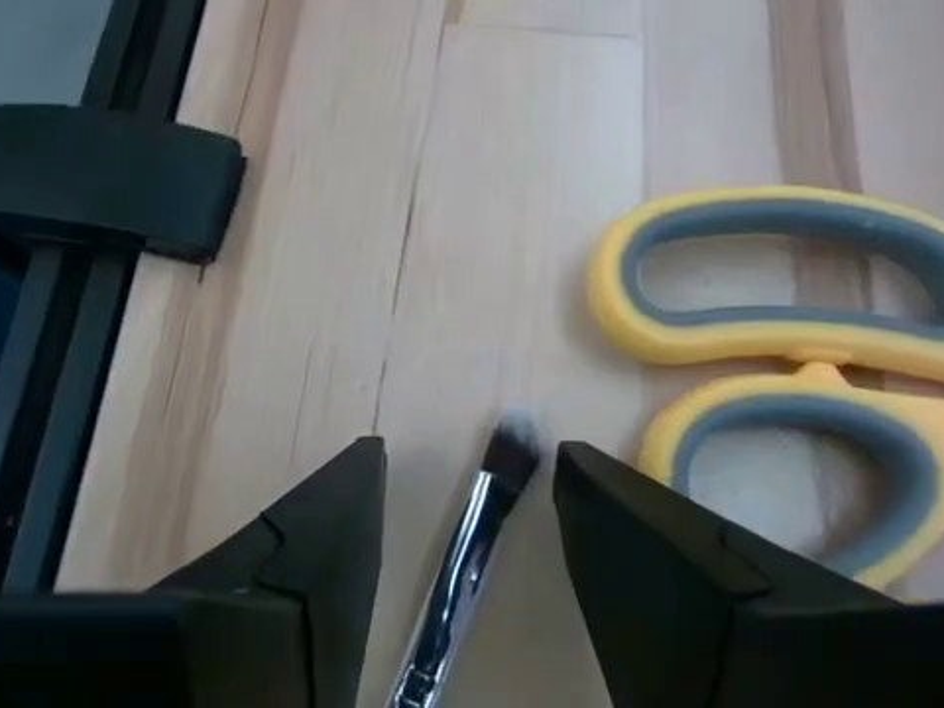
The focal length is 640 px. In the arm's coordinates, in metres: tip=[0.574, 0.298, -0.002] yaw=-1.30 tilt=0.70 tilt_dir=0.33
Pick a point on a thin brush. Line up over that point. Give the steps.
Thin brush: at (476, 516)
Going straight down, the gripper lands at: (474, 466)
Offset right in the picture: about 0.000 m
Offset up in the picture: about -0.009 m
Picture right, in the arm's axes = (cos(yaw), sin(yaw)) = (cos(-1.30), sin(-1.30)) = (0.267, -0.964)
Picture up, in the arm's axes = (-sin(yaw), cos(yaw)) = (0.964, 0.267)
Move = offset right * picture right + offset up * picture up = 0.000 * (0.267, -0.964) + (-0.009) * (0.964, 0.267) = (-0.009, -0.002) m
New position = tip + move = (0.574, 0.298) + (-0.009, -0.002) = (0.565, 0.296) m
Length of the move = sqrt((-0.009)^2 + (-0.002)^2) = 0.009 m
Lined up before the move (within 0.02 m)? 0.009 < 0.02, so yes
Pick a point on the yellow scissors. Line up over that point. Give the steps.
Yellow scissors: at (807, 374)
Going straight down, the gripper lands at: (474, 466)
Offset right in the picture: about 0.052 m
Offset up in the picture: about 0.012 m
Picture right, in the arm's axes = (cos(yaw), sin(yaw)) = (cos(-1.30), sin(-1.30)) = (0.267, -0.964)
Picture up, in the arm's axes = (-sin(yaw), cos(yaw)) = (0.964, 0.267)
Move = offset right * picture right + offset up * picture up = 0.052 * (0.267, -0.964) + 0.012 * (0.964, 0.267) = (0.025, -0.047) m
New position = tip + move = (0.574, 0.298) + (0.025, -0.047) = (0.599, 0.251) m
Length of the move = sqrt(0.025^2 + (-0.047)^2) = 0.053 m
Lined up before the move (within 0.02 m)? 0.053 >= 0.02, so no
